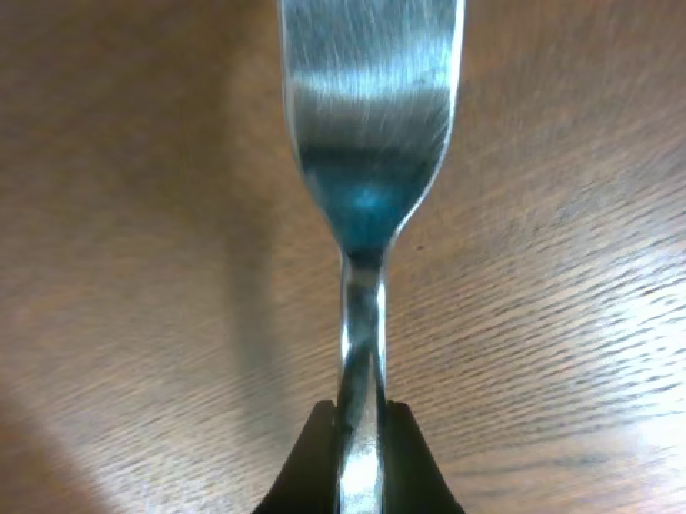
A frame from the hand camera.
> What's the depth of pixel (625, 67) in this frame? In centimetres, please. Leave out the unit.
11.3
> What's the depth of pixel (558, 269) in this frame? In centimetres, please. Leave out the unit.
13.3
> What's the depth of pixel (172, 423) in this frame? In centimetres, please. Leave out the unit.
16.8
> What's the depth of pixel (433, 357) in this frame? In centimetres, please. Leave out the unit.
14.7
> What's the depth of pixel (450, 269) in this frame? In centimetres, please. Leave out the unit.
13.7
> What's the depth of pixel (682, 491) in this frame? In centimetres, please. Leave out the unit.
15.4
